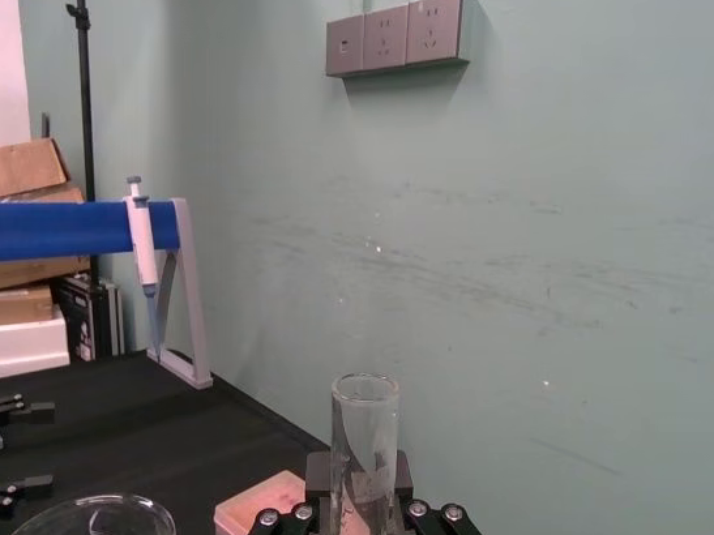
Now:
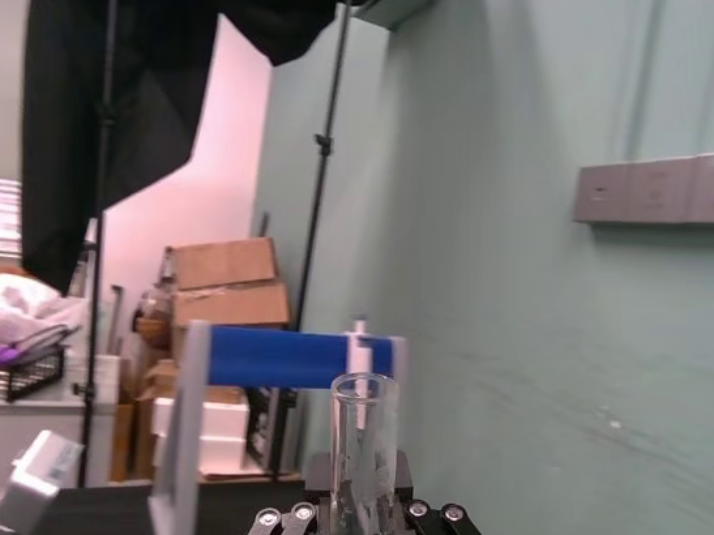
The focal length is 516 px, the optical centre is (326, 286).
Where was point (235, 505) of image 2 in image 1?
[47, 385]
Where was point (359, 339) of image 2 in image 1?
[135, 201]
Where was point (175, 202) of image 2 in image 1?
out of view
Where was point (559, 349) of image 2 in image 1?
[331, 195]
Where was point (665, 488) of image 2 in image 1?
[414, 288]
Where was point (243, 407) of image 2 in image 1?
[59, 322]
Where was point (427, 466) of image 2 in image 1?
[244, 328]
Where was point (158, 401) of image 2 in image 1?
out of view
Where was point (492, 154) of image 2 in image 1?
[256, 19]
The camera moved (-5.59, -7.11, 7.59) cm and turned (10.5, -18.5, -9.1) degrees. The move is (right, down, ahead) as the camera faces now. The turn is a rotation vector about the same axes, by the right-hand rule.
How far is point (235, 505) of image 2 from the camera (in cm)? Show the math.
Match in image 1: (47, 385)
Lens distortion: small
Corrected for the turn = (47, 385) rotated by (-10.5, 18.5, 9.1) degrees = (211, 440)
Shift in y = 440 − 505 = -65 px
Pixels from centre = 440 − 286 = 154 px
Depth = (focal length × move down − pixels from centre × move ahead) ÷ shift = (516 × (-7.11) − 154 × 7.59) ÷ (-65) = (-3668.76 − 1168.86) ÷ (-65) = -4837.62 ÷ (-65) = 74.4 cm
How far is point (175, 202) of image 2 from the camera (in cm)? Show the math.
Match in image 1: out of view, so can't triangulate
Depth ≈ 262.9 cm
